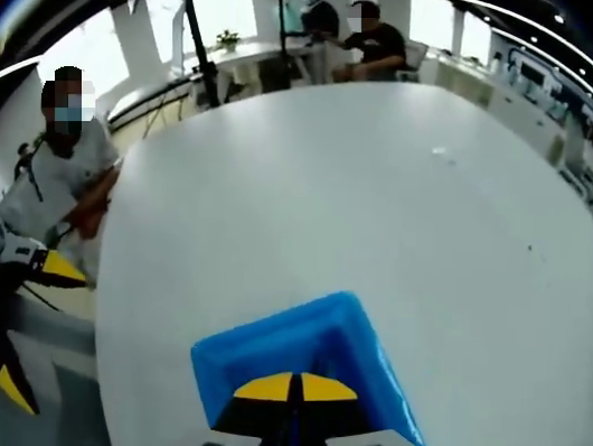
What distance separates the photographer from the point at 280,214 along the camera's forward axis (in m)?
0.283

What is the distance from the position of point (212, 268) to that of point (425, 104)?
2.266 feet

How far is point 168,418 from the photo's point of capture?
13.3 cm

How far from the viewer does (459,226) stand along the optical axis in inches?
10.08

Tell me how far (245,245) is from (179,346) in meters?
0.128

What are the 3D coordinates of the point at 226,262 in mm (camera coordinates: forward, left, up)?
(242, 74, -41)

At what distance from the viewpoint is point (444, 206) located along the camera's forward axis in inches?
11.03

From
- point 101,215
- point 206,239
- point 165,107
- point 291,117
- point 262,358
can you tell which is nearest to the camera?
point 262,358

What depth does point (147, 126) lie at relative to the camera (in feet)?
8.660

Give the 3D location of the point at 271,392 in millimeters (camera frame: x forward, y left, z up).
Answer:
(76, 10, -66)

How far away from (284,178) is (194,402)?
0.290 meters

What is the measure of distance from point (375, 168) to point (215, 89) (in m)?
0.669

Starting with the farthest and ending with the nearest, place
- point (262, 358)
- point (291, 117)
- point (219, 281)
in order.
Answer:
point (291, 117), point (219, 281), point (262, 358)

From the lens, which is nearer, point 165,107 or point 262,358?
point 262,358

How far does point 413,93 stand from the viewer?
0.624 m

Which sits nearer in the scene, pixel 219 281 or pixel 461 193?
pixel 219 281

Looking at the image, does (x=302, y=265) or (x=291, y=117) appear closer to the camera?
(x=302, y=265)

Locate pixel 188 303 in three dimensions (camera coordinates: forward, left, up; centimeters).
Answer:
(21.2, 11.0, -7.8)

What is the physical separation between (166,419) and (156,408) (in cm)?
1.5

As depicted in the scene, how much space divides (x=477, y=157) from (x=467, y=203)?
18.8 centimetres

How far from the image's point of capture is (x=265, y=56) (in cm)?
157.8

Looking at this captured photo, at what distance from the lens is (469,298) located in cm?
19.2

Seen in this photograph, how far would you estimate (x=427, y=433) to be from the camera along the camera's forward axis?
4.48 inches
